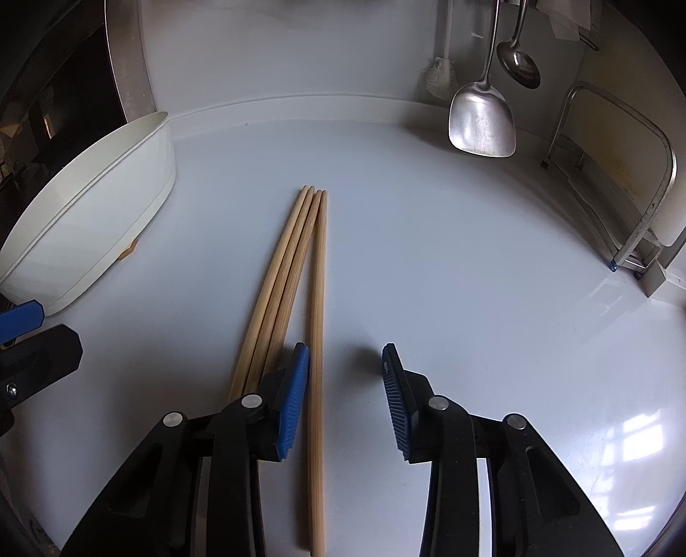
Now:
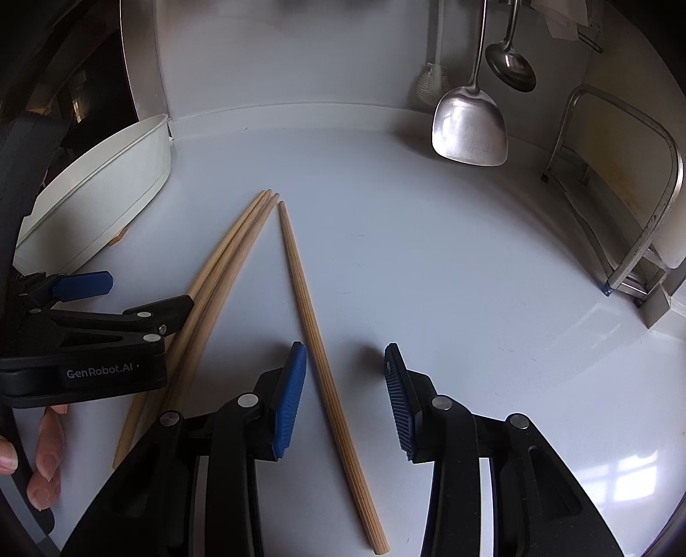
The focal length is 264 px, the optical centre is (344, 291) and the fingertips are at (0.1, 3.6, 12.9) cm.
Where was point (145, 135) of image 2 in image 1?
[154, 132]
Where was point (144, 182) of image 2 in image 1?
[153, 186]
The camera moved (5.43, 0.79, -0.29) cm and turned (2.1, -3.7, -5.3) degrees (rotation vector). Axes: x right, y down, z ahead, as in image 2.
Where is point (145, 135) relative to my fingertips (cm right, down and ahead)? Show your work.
Match in image 1: (154, 132)
Lens distortion: too large to triangulate
Estimated depth ≈ 16.5 cm
Right of the camera ≈ -19.0 cm
Down from the camera ≈ -15.0 cm
Offset = (right, down, depth) - fingertips = (-19.0, -15.0, 16.5) - (0.1, 3.6, 12.9) = (-19.1, -18.6, 3.6) cm
Between the fingers? no
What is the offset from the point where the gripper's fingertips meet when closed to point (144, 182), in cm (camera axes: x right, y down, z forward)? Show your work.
Match in image 1: (153, 186)
Lens distortion: too large to triangulate
Estimated depth ≈ 19.2 cm
Right of the camera ≈ -20.2 cm
Down from the camera ≈ -11.1 cm
Offset = (right, down, depth) - fingertips = (-20.2, -11.1, 19.2) - (0.1, 3.6, 12.9) = (-20.3, -14.7, 6.3) cm
Between the fingers? no
